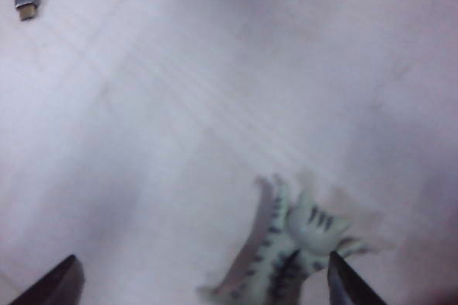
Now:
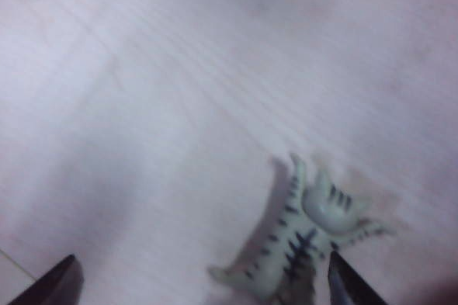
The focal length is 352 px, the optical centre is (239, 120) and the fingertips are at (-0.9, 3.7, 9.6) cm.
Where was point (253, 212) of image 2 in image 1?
[241, 232]
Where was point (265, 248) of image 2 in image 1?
[251, 268]
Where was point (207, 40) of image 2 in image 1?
[194, 64]
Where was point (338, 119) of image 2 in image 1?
[321, 139]
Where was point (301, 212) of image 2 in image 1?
[285, 232]
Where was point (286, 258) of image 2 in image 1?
[270, 278]
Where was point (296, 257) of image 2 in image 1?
[279, 277]
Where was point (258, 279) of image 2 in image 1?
[245, 299]
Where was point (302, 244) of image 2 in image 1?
[285, 265]
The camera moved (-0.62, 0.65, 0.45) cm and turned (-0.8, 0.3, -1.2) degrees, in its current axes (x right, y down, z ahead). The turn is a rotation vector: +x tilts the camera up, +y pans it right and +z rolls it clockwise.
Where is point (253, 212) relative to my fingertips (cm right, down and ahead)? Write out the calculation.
Same point in image 1: (241, 232)
Lens distortion: small
Without the rotation = (241, 232) rotated by (0.8, -0.3, 1.2) degrees = (237, 227)
Disparity in x = 237 - 253 = -16 px
Pixels from centre = 237 - 239 = -2 px
Depth = (focal length · move right - pixels from centre · move ahead) / disparity = (352 · (-0.62) - (-2) · 0.45) / (-16) = (-218.24 - (-0.9)) / (-16) = -217.34 / (-16) = 13.6 cm
Right of the camera = (x - centre x) · depth / focal length = (253 - 239) · 13.6 / 352 = 0.5 cm
Down from the camera = (y - centre y) · depth / focal length = (212 - 120) · 13.6 / 352 = 3.6 cm
From the fingertips = (right, down, depth) - fingertips = (0.5, 3.6, 13.6) - (-0.9, 3.7, 9.6) = (1.4, -0.1, 4.0) cm
Is that point where the fingertips would close? no
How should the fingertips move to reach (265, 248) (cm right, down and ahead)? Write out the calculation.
Same point in image 1: (251, 268)
Lens distortion: small
Without the rotation = (251, 268) rotated by (0.8, -0.3, 1.2) degrees = (246, 262)
Disparity in x = 246 - 265 = -19 px
Pixels from centre = 246 - 239 = 7 px
Depth = (focal length · move right - pixels from centre · move ahead) / disparity = (352 · (-0.62) - 7 · 0.45) / (-19) = (-218.24 - 3.15) / (-19) = -221.39 / (-19) = 11.7 cm
Right of the camera = (x - centre x) · depth / focal length = (265 - 239) · 11.7 / 352 = 0.9 cm
Down from the camera = (y - centre y) · depth / focal length = (248 - 120) · 11.7 / 352 = 4.3 cm
From the fingertips = (right, down, depth) - fingertips = (0.9, 4.3, 11.7) - (-0.9, 3.7, 9.6) = (1.8, 0.6, 2.1) cm
Is that point where the fingertips would close? no
